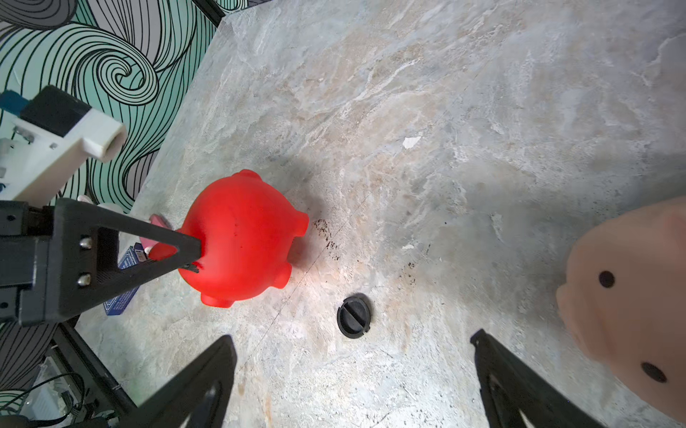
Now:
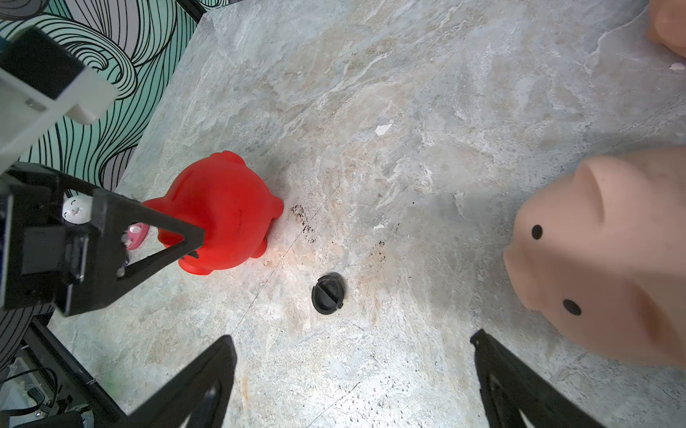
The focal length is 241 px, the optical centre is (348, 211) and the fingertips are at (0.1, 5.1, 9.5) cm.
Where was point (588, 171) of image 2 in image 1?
[680, 218]
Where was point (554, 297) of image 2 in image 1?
[627, 356]
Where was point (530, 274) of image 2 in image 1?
[595, 324]
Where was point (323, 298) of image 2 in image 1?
[349, 320]
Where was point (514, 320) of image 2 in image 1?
[562, 359]
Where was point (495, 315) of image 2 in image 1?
[540, 352]
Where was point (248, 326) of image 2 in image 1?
[271, 343]
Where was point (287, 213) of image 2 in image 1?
[310, 227]
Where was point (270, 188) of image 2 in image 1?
[291, 200]
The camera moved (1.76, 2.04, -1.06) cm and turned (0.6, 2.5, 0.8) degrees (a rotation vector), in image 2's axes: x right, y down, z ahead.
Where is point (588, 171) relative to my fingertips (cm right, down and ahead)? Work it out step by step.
In image 1: (680, 218)
Lens distortion: small
Without the rotation = (680, 218) rotated by (-0.6, -2.5, -0.8) degrees = (651, 216)
Disparity in x = 651 - 588 = 63 px
Pixels from centre = 651 - 348 = 303 px
Depth = (focal length · move right - pixels from centre · move ahead) / disparity = (241 · 1.76 - 303 · (-1.06)) / 63 = (424.16 - (-321.18)) / 63 = 745.34 / 63 = 11.8 cm
Right of the camera = (x - centre x) · depth / focal length = (588 - 348) · 11.8 / 241 = 11.8 cm
Down from the camera = (y - centre y) · depth / focal length = (171 - 211) · 11.8 / 241 = -2.0 cm
From the fingertips = (right, down, depth) - fingertips = (11.8, -2.0, 11.8) - (0.1, 5.1, 9.5) = (11.7, -7.1, 2.3) cm
Would the fingertips close on that exact spot? no
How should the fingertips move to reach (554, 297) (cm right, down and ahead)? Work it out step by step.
In image 1: (627, 356)
Lens distortion: small
Without the rotation = (627, 356) rotated by (-0.6, -2.5, -0.8) degrees = (607, 349)
Disparity in x = 607 - 554 = 53 px
Pixels from centre = 607 - 348 = 259 px
Depth = (focal length · move right - pixels from centre · move ahead) / disparity = (241 · 1.76 - 259 · (-1.06)) / 53 = (424.16 - (-274.54)) / 53 = 698.7 / 53 = 13.2 cm
Right of the camera ≈ 11.3 cm
Down from the camera ≈ 4.4 cm
From the fingertips = (right, down, depth) - fingertips = (11.3, 4.4, 13.2) - (0.1, 5.1, 9.5) = (11.2, -0.7, 3.7) cm
Would the fingertips close on that exact spot? no
